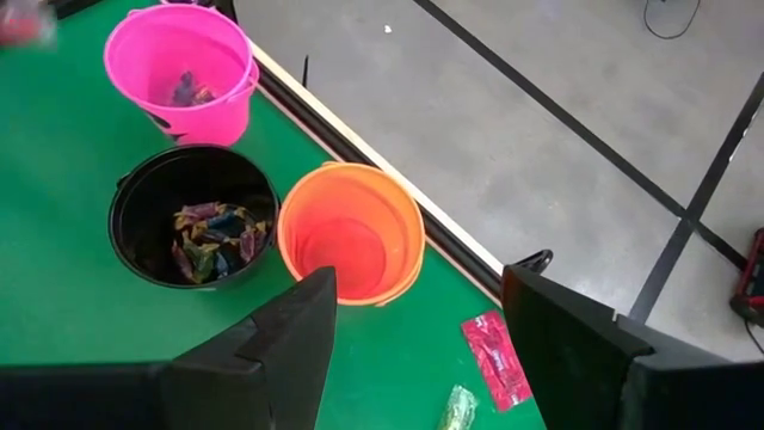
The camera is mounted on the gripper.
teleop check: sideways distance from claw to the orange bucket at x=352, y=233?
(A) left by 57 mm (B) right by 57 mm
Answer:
(A)
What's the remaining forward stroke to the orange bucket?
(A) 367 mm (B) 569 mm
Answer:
(A)
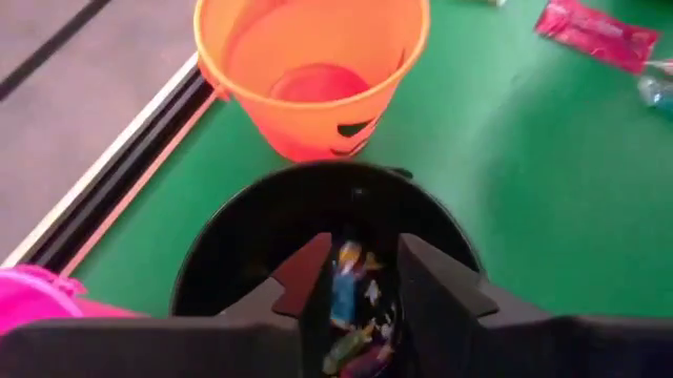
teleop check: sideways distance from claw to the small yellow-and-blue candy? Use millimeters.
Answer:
Left by 4 mm
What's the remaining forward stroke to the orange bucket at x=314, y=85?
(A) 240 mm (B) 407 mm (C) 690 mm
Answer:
(A)
